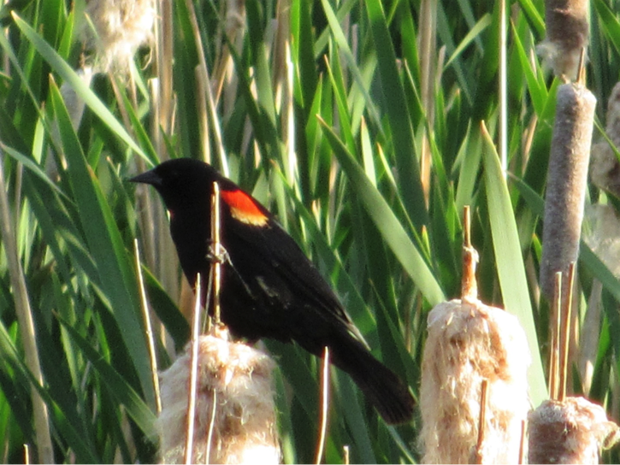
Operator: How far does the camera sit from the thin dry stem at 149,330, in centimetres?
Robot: about 86.8 centimetres
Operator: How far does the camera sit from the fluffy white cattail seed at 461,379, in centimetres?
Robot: about 76.2 centimetres
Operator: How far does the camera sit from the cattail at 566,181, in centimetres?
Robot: about 85.3 centimetres
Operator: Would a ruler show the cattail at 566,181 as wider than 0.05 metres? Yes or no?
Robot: no
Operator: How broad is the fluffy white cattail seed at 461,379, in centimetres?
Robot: about 5.7 centimetres
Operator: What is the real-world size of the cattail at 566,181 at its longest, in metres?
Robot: about 0.132 metres
